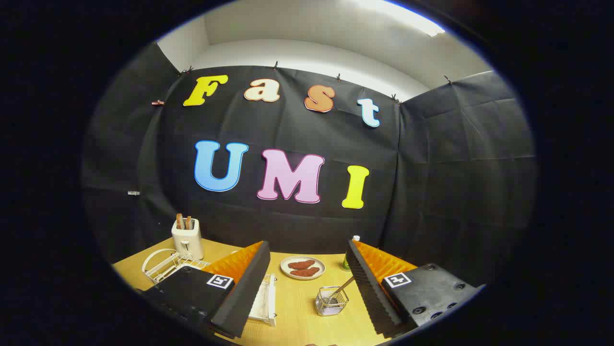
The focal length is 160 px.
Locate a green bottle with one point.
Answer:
(345, 263)

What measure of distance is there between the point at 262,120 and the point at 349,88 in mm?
723

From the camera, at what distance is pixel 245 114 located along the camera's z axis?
0.806 m

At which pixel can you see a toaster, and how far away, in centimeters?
(187, 239), 43.7 centimeters

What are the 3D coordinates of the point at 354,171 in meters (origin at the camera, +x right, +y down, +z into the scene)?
(0.278, -0.059, 0.972)

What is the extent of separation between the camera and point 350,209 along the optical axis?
0.960 m

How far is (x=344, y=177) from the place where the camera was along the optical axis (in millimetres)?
954

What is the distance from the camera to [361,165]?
3.231 ft

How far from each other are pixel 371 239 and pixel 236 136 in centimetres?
118.8

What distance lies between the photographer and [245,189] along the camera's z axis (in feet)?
2.634

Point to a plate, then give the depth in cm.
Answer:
(302, 267), 59.4 cm

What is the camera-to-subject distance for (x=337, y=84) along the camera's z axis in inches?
37.96

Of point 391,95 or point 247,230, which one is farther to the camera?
point 391,95

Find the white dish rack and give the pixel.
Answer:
(165, 265)

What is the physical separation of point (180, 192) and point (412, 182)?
1.497 m

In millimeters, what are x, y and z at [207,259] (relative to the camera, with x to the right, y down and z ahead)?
(-473, 421, 508)

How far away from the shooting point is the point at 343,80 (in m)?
0.976

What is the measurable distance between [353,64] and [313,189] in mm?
1311

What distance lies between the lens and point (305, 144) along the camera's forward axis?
0.898m

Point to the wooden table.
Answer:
[297,322]

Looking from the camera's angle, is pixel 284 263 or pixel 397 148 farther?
pixel 397 148

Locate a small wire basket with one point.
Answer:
[331, 301]
